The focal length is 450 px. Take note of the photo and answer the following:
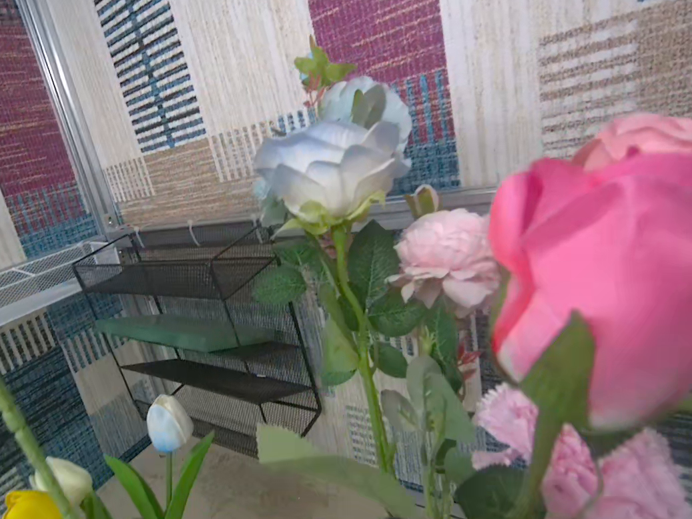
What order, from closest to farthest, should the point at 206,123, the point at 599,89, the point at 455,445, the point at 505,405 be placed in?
the point at 505,405 < the point at 455,445 < the point at 599,89 < the point at 206,123

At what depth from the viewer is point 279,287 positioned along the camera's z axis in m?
0.327

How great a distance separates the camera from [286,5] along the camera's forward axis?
0.517 metres

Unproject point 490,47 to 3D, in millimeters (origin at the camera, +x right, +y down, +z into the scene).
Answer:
(124, -176, 451)

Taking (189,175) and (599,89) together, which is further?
(189,175)

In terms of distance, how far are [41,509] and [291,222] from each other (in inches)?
9.43

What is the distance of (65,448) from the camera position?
727mm

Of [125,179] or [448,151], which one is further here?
[125,179]

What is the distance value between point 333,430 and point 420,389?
18.78 inches

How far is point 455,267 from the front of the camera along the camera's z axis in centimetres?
27.8

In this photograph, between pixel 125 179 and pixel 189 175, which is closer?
pixel 189 175

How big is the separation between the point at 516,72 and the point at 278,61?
258 mm

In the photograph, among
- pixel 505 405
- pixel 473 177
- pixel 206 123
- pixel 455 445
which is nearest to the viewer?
pixel 505 405

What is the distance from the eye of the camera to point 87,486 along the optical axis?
0.308m

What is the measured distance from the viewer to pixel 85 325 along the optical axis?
77.4 centimetres

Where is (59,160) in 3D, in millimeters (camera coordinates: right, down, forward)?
(-515, -168, 744)

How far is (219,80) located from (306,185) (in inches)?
16.75

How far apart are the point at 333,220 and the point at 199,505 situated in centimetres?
60.6

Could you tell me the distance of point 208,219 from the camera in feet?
2.201

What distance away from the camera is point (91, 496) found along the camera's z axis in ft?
0.994

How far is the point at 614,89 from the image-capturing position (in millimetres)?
426

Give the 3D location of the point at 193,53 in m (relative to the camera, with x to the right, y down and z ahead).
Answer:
(-0.209, -0.258, 0.599)

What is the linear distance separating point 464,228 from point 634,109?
0.239m
